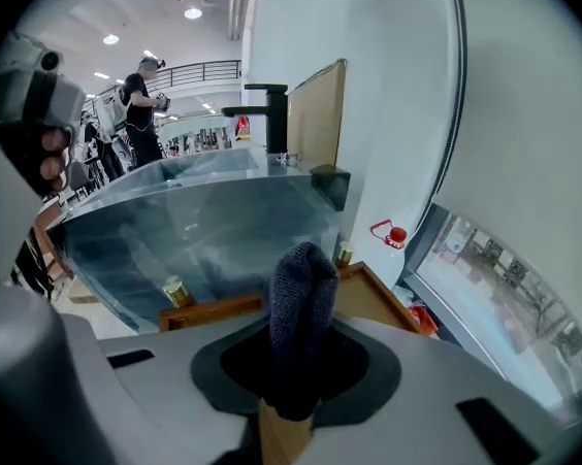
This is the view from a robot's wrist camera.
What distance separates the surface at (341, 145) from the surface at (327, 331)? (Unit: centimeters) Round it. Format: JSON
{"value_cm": 30}

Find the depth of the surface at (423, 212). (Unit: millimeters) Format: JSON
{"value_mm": 326}

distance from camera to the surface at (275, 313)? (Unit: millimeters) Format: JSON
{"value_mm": 76}

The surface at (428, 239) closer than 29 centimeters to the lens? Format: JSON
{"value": false}

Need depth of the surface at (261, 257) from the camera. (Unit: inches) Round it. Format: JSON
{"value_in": 10}

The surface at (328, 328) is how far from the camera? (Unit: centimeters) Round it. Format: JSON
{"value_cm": 8}

